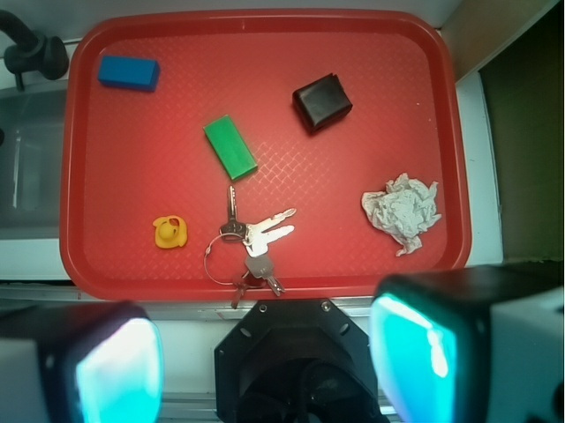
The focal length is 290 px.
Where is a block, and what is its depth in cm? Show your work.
Location: (128, 73)
Edges: (98, 70), (158, 76)
Span in the image = sqrt((158 - 98)^2 + (76 - 70)^2) = 60 px
Real span: about 6.6 cm
Depth = focal length * real span / span in the image = 290 * 6.6 / 60 = 31.9 cm
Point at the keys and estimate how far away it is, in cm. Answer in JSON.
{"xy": [252, 240], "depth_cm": 29.0}
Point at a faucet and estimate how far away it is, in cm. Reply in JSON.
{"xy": [31, 54], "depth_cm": 27.6}
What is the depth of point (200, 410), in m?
0.283
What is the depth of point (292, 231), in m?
0.295
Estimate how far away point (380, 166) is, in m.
0.303
